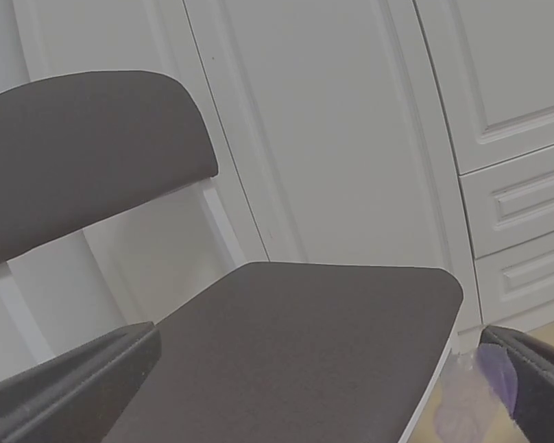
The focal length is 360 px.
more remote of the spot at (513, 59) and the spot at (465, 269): the spot at (465, 269)
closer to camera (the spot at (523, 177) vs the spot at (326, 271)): the spot at (326, 271)
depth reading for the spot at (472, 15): 50 cm
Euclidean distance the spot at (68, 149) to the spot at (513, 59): 74 cm
